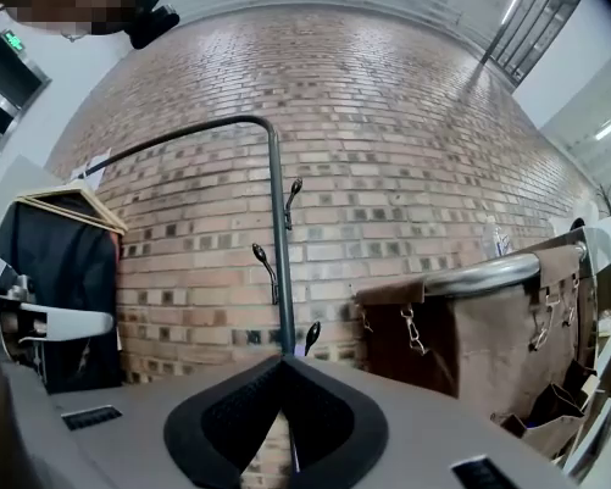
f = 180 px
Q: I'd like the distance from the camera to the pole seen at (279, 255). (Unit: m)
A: 0.326
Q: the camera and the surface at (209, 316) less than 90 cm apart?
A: Yep.
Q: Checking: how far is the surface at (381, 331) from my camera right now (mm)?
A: 337
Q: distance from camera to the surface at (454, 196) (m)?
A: 0.691
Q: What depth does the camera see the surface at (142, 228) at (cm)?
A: 56.9
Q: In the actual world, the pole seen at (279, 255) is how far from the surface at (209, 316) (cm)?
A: 36.4
